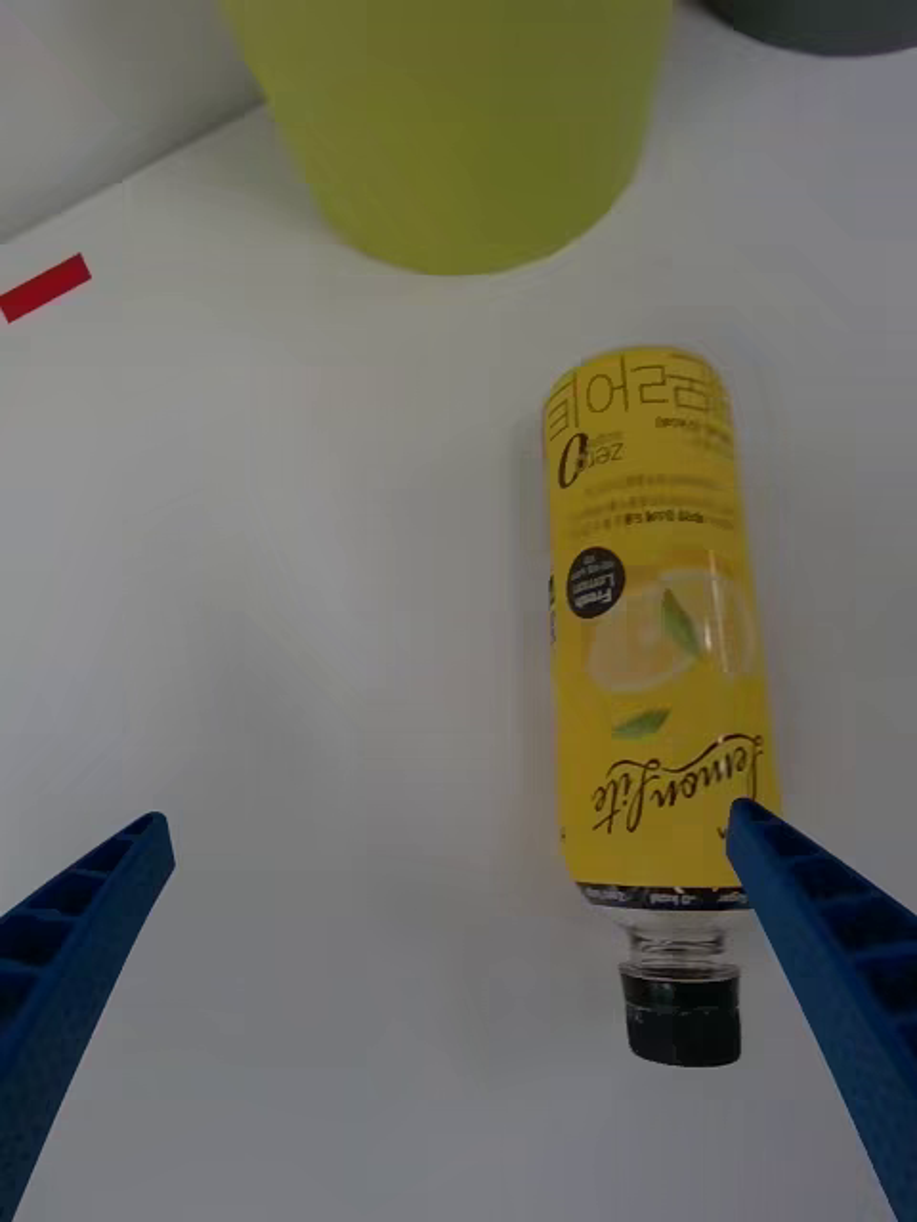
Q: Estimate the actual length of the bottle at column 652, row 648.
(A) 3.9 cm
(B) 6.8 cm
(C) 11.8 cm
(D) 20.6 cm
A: (D)
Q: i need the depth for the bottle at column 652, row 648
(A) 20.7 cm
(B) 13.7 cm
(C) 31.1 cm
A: (A)
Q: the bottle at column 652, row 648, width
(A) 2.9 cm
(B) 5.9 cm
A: (B)
